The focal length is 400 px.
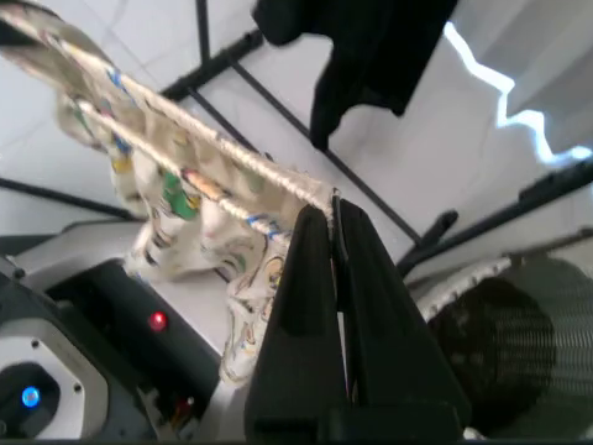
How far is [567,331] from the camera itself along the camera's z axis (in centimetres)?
81.4

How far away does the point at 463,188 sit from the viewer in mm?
1081

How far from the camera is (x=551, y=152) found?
1160 millimetres

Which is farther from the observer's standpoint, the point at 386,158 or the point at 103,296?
the point at 386,158

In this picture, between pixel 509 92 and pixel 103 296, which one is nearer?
pixel 103 296

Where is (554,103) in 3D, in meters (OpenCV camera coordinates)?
(0.736, -0.342, 1.137)

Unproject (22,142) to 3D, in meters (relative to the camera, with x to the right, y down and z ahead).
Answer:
(-0.637, -0.186, 0.925)

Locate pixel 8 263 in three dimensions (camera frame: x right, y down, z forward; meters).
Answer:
(-0.307, 0.044, 0.422)

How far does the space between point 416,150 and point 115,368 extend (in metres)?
0.92

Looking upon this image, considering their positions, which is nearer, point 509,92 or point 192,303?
point 192,303

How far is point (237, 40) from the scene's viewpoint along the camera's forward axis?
1.07 m

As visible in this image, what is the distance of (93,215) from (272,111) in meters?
0.51

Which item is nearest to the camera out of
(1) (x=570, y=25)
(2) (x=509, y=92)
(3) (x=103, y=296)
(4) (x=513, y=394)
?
(3) (x=103, y=296)

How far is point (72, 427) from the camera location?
373 mm

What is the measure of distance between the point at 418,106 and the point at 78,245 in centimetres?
92.7

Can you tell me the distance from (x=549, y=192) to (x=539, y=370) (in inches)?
20.06

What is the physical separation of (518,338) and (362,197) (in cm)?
48.7

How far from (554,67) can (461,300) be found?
2.227 ft

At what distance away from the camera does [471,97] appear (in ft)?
3.85

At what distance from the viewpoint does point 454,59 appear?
120.3 cm

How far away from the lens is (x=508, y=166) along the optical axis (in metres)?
1.12

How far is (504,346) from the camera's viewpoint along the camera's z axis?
938mm

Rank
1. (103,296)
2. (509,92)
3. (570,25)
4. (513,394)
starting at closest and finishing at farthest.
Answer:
1. (103,296)
2. (513,394)
3. (570,25)
4. (509,92)
